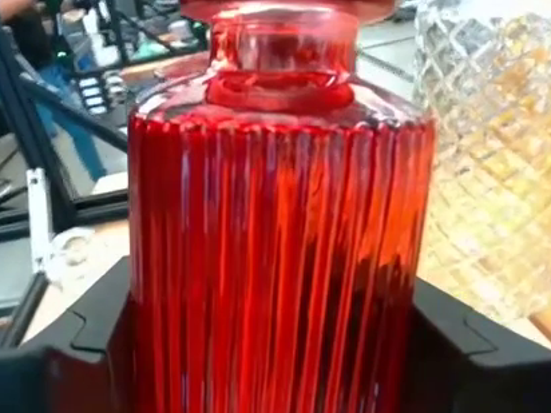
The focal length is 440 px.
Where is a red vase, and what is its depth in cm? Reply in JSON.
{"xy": [282, 151], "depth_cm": 6.3}
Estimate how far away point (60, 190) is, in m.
0.656
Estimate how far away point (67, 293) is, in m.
0.438
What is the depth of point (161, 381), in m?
0.077
